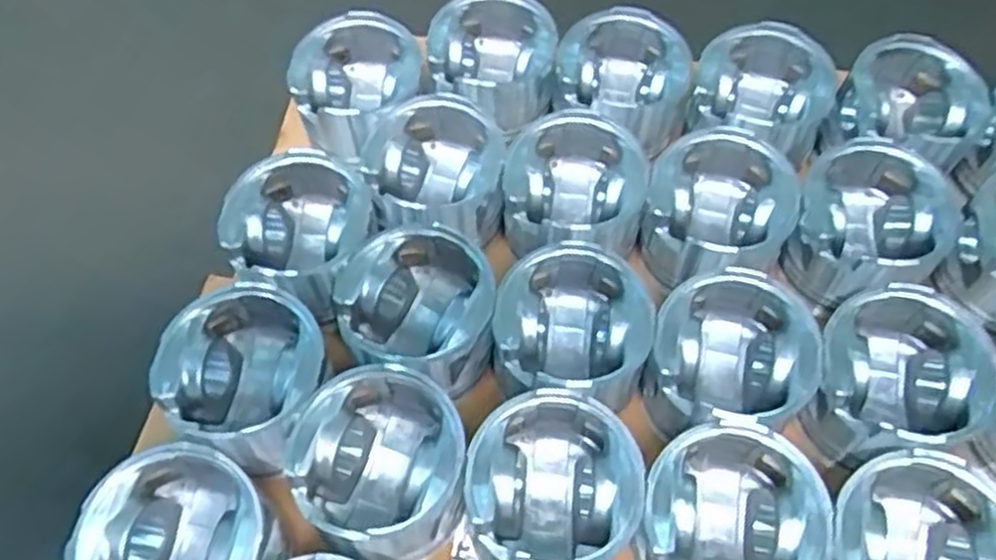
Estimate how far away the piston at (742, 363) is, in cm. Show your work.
Opposite edges: (643, 369), (821, 369)
Actual span: about 12.4 cm
Span in the image = 821 - 643 = 178 px
Focal length: about 790 px
Distance = focal length * actual span / span in the image = 790 * 12.4 / 178 = 55.0 cm
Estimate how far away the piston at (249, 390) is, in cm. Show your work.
Opposite edges: (278, 287), (203, 444)
Actual span: about 11.8 cm
Span in the image = sqrt((278 - 203)^2 + (444 - 287)^2) = 174 px
Distance = focal length * actual span / span in the image = 790 * 11.8 / 174 = 53.6 cm
